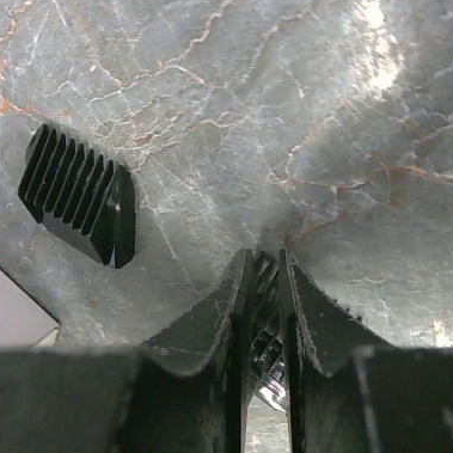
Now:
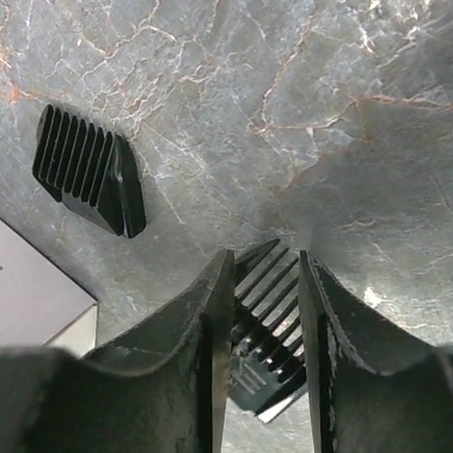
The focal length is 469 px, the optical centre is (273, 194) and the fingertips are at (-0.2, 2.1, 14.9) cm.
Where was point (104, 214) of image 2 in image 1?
[95, 243]
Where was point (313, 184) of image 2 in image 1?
[328, 238]
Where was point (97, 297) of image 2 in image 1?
[60, 320]
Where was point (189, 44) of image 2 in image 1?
[219, 90]
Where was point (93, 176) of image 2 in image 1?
[89, 203]
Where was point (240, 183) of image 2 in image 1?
[249, 228]
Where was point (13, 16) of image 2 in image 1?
[19, 30]
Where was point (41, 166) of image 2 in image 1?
[29, 186]
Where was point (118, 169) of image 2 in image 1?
[116, 199]
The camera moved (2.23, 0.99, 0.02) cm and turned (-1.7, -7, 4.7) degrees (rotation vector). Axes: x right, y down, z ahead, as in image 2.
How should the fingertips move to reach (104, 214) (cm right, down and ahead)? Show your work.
Match in image 1: (95, 243)
Lens distortion: small
Without the rotation = (95, 243) rotated by (1.7, 7, -4.7) degrees = (162, 239)
Shift in x = 162 - 104 = 58 px
Pixels from centre = 162 - 273 = -111 px
Depth = (focal length × move right - pixels from centre × move ahead) / shift = (469 × 2.23 - (-111) × 0.02) / 58 = (1045.87 - (-2.22)) / 58 = 1048.09 / 58 = 18.1 cm
Right of the camera = (x - centre x) × depth / focal length = (104 - 273) × 18.1 / 469 = -6.5 cm
Down from the camera = (y - centre y) × depth / focal length = (214 - 194) × 18.1 / 469 = 0.8 cm
Offset = (right, down, depth) - fingertips = (-6.5, 0.8, 18.1) - (-0.2, 2.1, 14.9) = (-6.3, -1.3, 3.2) cm
Would closing now pinch that exact spot? no
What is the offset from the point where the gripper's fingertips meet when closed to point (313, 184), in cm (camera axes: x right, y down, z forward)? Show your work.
Match in image 1: (328, 238)
Lens distortion: small
Without the rotation = (328, 238) rotated by (1.7, 7, -4.7) degrees = (390, 218)
Shift in x = 390 - 313 = 77 px
Pixels from centre = 390 - 273 = 117 px
Depth = (focal length × move right - pixels from centre × move ahead) / shift = (469 × 2.23 - 117 × 0.02) / 77 = (1045.87 - 2.34) / 77 = 1043.53 / 77 = 13.6 cm
Right of the camera = (x - centre x) × depth / focal length = (313 - 273) × 13.6 / 469 = 1.2 cm
Down from the camera = (y - centre y) × depth / focal length = (184 - 194) × 13.6 / 469 = -0.3 cm
Offset = (right, down, depth) - fingertips = (1.2, -0.3, 13.6) - (-0.2, 2.1, 14.9) = (1.4, -2.4, -1.3) cm
Would closing now pinch that exact spot? no
